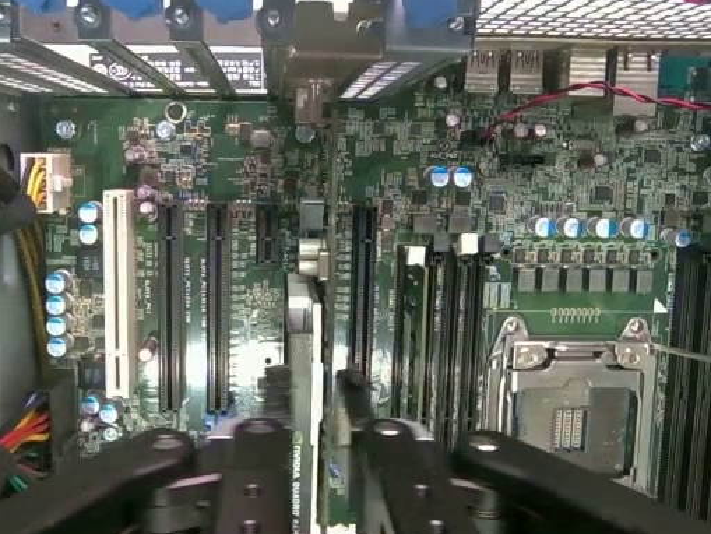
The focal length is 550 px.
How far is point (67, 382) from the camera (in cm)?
23.0
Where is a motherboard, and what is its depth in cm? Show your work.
Location: (443, 245)
Edges: (53, 323), (674, 288)
Apparent size = √((674 − 53)² + (323 − 288)²) = 622 px
True size ≈ 26.9 cm
Distance from the camera = focal length × true size ÷ apparent size = 550 × 26.9 ÷ 622 = 23.8 cm
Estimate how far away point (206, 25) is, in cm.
12.2
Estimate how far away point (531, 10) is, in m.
0.16
